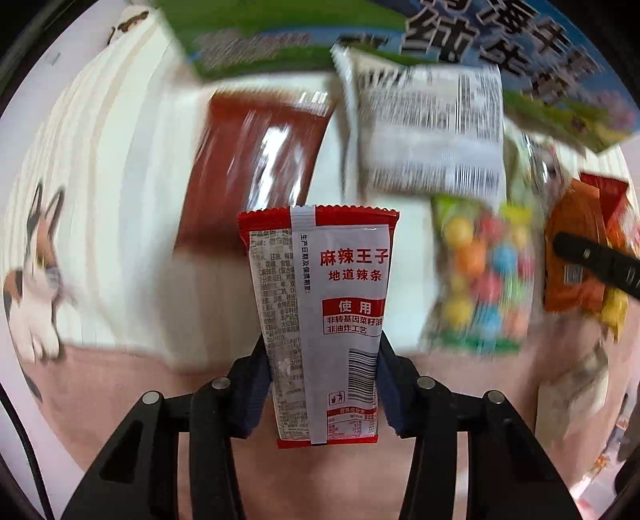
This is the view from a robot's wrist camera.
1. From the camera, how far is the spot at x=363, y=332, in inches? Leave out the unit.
3.6
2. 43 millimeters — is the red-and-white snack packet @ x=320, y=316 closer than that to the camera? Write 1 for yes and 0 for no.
0
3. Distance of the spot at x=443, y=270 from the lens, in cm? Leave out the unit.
10.2
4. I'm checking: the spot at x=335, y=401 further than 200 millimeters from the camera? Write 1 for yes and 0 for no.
0
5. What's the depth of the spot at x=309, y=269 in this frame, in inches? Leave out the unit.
3.3
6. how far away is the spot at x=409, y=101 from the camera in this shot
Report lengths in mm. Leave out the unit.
80
